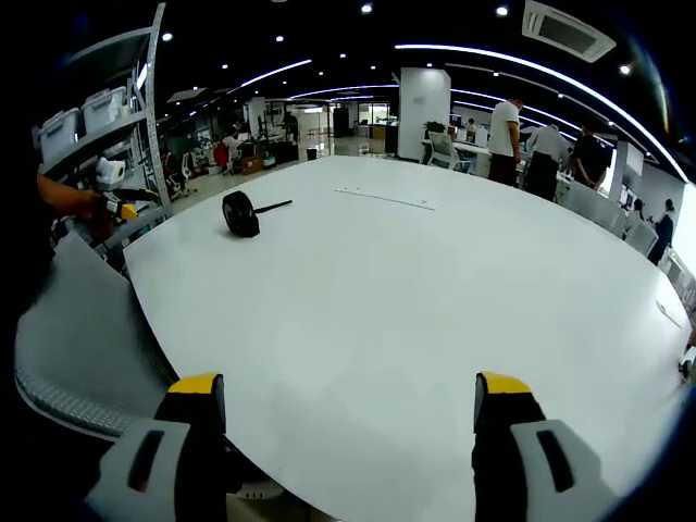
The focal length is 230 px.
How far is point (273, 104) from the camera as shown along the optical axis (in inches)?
198.86

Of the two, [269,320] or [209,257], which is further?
[209,257]

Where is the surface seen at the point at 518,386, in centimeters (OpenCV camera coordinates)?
(6.3, 4.5, 6.2)

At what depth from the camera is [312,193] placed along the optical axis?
64.5cm

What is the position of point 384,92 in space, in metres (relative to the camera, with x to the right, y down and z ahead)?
(0.925, -4.880, 4.983)

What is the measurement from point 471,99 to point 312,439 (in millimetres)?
7692

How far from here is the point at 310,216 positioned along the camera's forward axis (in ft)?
1.641

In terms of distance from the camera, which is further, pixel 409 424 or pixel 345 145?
pixel 345 145

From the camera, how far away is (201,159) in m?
4.664

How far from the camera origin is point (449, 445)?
0.140 m

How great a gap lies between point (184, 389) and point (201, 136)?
7125 mm

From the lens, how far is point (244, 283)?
319mm

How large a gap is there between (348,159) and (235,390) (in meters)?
1.170

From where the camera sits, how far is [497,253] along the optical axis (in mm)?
373

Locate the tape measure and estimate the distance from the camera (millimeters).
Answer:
(240, 213), 410 millimeters

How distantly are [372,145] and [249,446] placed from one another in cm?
643.9

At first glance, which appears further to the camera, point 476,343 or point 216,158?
point 216,158

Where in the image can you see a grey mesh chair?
(76, 338)

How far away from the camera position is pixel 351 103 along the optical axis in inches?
210.81
